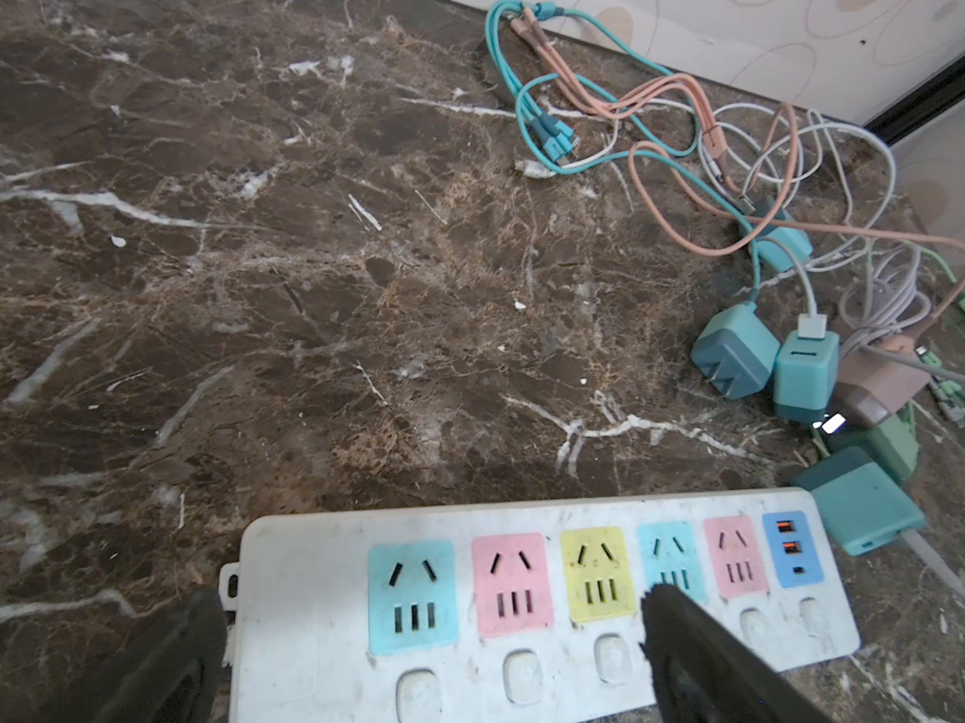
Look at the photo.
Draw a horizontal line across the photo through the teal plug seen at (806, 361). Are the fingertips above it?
no

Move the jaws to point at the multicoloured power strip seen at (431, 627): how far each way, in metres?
0.001 meters right, 0.062 meters down

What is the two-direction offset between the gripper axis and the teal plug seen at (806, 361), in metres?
0.236 meters right, 0.025 meters down

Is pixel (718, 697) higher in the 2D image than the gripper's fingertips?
no

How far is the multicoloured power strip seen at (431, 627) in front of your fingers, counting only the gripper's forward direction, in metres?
0.040 meters

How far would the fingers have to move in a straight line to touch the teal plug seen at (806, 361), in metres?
0.294 meters

